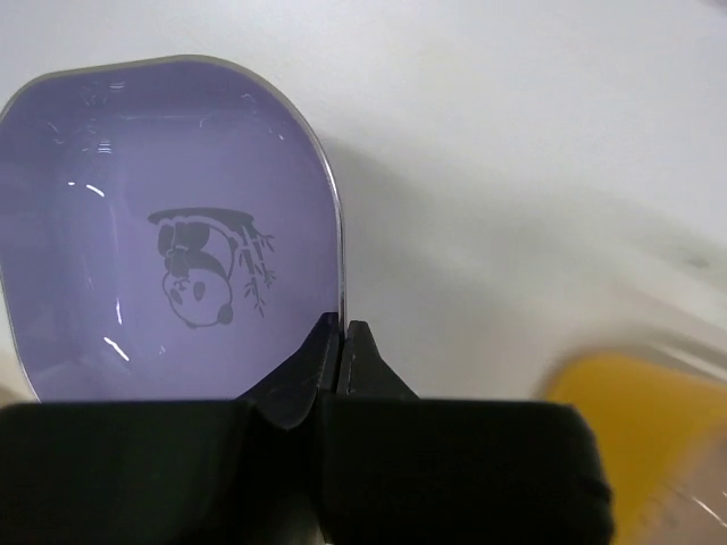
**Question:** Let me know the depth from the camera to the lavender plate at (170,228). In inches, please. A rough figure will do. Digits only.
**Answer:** 7

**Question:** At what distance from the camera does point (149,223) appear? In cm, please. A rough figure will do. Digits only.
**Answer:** 18

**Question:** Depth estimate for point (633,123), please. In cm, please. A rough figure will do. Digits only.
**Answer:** 30

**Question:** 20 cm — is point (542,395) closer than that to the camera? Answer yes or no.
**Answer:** no

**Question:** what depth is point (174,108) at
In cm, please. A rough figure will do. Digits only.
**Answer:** 17

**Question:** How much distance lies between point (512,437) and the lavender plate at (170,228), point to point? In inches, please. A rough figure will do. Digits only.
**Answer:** 7

